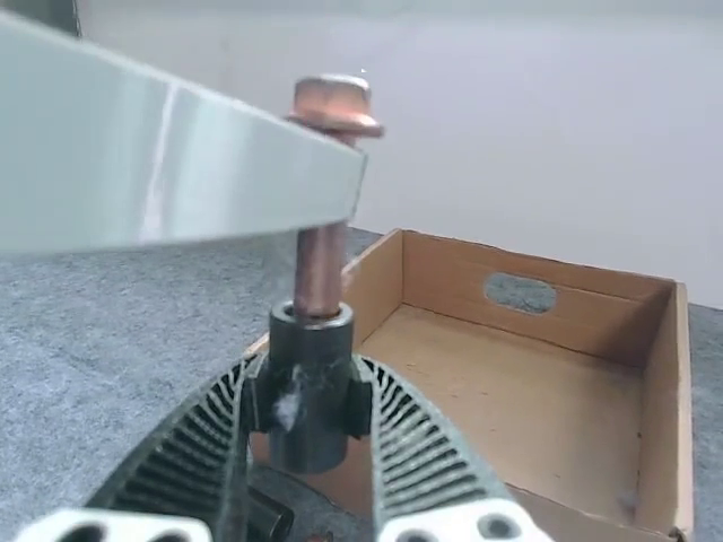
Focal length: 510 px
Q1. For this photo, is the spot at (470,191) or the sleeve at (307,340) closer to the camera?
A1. the sleeve at (307,340)

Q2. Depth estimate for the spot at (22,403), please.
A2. 31.3 cm

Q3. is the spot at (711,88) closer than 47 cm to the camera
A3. yes

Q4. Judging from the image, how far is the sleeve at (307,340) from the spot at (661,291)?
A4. 28.0 cm

